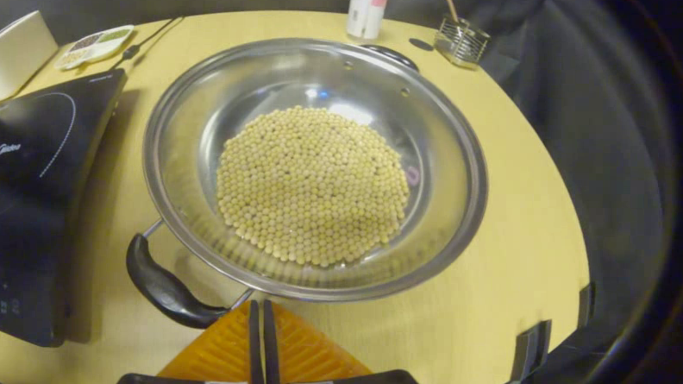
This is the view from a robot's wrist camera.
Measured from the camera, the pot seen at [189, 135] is 19.5 cm away.
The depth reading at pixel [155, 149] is 15.3 cm.
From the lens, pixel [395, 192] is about 24.3 cm away.
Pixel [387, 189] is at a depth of 24.3 cm.
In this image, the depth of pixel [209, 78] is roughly 20.6 cm.
